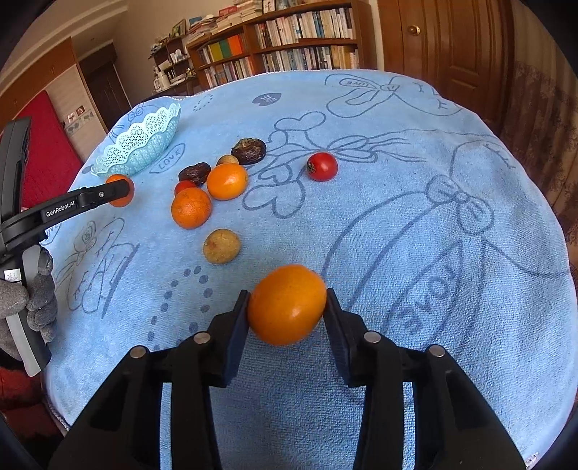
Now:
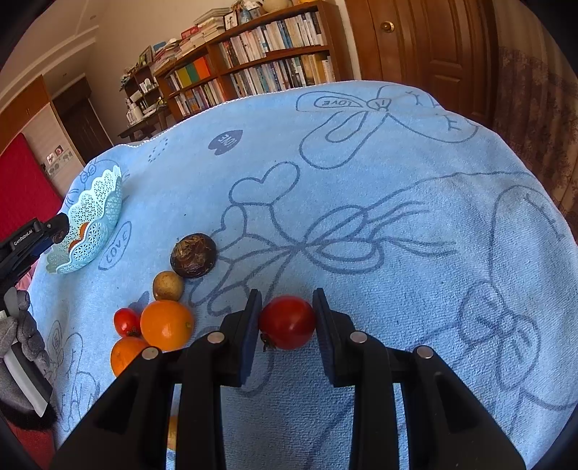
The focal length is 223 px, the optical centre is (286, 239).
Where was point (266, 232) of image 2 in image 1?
[302, 143]
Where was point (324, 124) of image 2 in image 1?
[345, 95]
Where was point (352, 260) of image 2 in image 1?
[357, 157]
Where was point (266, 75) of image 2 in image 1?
[296, 59]
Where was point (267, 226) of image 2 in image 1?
[302, 140]
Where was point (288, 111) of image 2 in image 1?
[318, 83]
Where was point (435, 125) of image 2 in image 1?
[428, 104]
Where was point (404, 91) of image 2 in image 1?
[412, 81]
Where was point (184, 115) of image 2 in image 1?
[212, 86]
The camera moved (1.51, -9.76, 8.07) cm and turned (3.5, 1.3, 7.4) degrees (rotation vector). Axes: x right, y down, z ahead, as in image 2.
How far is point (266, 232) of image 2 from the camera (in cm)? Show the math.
Same point in image 1: (302, 143)
Lens distortion: too large to triangulate
Depth by eye ≈ 18.2 cm
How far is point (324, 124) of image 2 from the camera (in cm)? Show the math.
Same point in image 1: (345, 95)
Lens distortion: too large to triangulate
Depth by eye ≈ 27.7 cm
